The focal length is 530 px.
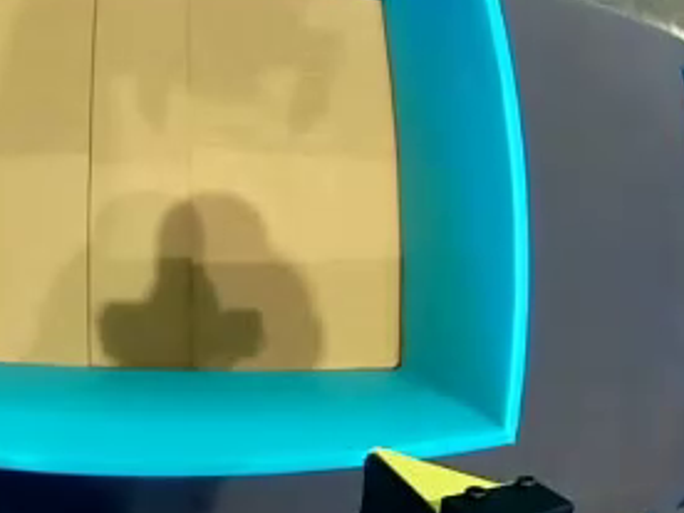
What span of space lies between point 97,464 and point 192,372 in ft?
0.443

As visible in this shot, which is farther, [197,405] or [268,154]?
[268,154]

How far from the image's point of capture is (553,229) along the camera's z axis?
0.422 meters

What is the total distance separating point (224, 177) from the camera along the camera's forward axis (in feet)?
1.087

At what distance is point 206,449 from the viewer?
0.670 ft

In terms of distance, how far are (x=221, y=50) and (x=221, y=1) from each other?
0.130ft

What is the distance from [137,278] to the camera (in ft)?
1.029

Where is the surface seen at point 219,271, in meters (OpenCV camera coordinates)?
(-0.078, 0.010, 0.329)

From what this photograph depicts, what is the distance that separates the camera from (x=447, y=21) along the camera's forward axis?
0.938 feet

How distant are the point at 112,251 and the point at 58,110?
0.103 meters

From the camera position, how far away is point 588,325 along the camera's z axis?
43.6 centimetres

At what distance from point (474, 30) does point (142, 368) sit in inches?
11.17

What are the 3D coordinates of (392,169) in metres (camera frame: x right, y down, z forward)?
(0.037, -0.060, 0.368)

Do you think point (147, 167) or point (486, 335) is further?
point (147, 167)

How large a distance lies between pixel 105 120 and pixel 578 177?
15.29 inches

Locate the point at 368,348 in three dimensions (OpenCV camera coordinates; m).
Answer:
(0.019, 0.062, 0.359)

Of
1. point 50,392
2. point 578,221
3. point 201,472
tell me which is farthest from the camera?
point 578,221

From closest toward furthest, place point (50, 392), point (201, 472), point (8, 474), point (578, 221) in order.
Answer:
1. point (201, 472)
2. point (50, 392)
3. point (8, 474)
4. point (578, 221)

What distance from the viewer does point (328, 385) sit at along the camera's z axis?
316 millimetres

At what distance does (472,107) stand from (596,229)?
239mm

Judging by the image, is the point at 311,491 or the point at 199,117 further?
the point at 311,491

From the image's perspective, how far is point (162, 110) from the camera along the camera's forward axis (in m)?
0.319

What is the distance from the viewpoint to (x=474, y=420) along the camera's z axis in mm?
256
